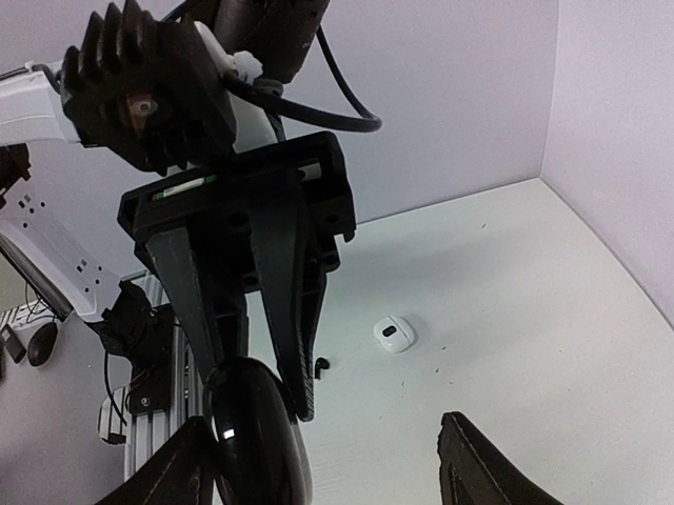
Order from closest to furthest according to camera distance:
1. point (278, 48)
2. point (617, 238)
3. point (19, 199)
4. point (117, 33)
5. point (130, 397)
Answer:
1. point (117, 33)
2. point (278, 48)
3. point (19, 199)
4. point (130, 397)
5. point (617, 238)

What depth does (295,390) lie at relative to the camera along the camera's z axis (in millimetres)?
111

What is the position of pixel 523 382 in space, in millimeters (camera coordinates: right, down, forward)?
(249, 166, 399)

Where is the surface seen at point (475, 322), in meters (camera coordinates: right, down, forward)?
(0.206, 0.098, 0.478)

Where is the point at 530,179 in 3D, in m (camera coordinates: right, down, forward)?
(0.427, -0.157, 0.680)

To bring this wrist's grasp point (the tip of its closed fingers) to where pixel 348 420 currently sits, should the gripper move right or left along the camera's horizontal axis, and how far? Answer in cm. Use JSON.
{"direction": "right", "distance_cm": 2.3}

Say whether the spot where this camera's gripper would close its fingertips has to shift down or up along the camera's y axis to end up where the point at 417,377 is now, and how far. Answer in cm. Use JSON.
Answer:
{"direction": "down", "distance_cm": 10.8}

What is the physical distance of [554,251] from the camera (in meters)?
0.533

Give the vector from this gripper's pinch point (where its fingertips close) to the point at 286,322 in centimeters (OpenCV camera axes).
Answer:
(-1.3, -2.9, 2.3)

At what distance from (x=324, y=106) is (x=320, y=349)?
1.155 feet

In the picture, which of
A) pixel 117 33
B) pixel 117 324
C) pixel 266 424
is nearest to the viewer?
pixel 117 33

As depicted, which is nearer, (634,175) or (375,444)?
(375,444)

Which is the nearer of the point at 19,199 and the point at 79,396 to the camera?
the point at 19,199

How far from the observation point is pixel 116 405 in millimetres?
458

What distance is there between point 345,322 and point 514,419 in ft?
0.891

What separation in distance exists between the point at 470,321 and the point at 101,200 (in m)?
0.621

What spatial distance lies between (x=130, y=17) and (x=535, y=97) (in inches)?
27.34

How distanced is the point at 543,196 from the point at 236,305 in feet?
2.252

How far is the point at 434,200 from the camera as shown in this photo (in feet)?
2.202

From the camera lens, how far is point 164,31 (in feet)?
0.204

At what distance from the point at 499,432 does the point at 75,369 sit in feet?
2.239

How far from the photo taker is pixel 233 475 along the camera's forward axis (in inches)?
3.11

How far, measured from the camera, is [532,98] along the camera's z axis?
0.555m

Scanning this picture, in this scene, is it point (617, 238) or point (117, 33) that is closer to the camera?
point (117, 33)

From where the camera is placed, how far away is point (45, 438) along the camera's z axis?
428mm

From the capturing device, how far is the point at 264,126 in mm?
140

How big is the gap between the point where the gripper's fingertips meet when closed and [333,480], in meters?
0.343
